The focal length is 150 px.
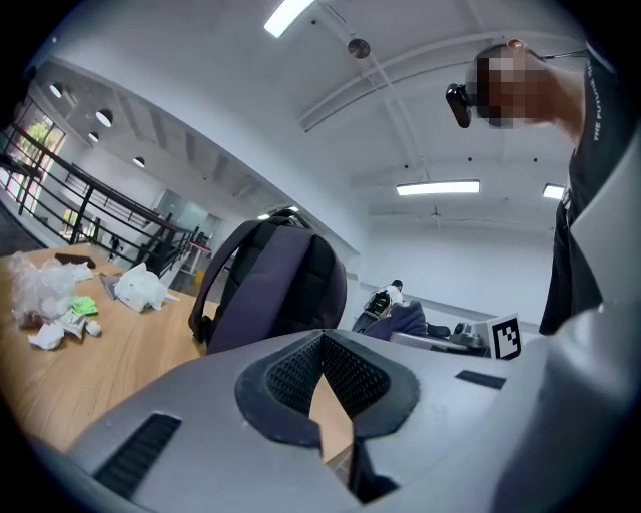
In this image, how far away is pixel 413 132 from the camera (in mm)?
1429

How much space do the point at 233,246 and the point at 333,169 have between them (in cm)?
313.9

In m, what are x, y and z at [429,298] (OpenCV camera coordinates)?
(2.136, 0.855, 2.599)

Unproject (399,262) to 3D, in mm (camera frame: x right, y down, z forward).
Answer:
(1766, 155, 3252)

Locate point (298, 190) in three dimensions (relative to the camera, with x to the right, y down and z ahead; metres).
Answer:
(-0.396, -1.111, 2.478)

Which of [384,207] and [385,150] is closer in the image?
[385,150]

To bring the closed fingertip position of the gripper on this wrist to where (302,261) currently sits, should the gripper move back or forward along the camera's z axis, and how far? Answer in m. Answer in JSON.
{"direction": "forward", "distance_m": 0.126}

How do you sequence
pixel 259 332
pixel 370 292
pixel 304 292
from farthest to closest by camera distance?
pixel 370 292 > pixel 304 292 > pixel 259 332

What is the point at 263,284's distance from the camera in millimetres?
206

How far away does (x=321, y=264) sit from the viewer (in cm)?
25.0

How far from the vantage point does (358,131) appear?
2.060 meters

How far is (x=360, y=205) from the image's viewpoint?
360.6cm

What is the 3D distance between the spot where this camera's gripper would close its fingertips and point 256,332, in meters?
0.121

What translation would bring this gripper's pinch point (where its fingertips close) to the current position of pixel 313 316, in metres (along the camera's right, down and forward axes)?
(-0.022, 0.052, 0.141)

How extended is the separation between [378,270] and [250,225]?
355.7 centimetres

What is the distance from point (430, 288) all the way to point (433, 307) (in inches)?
15.18

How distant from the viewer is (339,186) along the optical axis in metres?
3.078

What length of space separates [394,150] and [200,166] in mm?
6207

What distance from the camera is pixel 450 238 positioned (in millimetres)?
2632

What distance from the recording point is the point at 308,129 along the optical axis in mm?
2235

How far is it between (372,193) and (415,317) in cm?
354.9

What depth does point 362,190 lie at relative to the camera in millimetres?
3207

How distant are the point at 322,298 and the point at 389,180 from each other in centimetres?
318.1

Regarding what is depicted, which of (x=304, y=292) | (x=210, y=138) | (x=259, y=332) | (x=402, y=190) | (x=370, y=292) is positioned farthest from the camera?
(x=370, y=292)

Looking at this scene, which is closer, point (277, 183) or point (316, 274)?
point (316, 274)

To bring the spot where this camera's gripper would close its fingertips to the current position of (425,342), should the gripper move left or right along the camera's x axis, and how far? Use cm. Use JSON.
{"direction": "right", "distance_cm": 12.2}

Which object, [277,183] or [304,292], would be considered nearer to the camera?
[304,292]
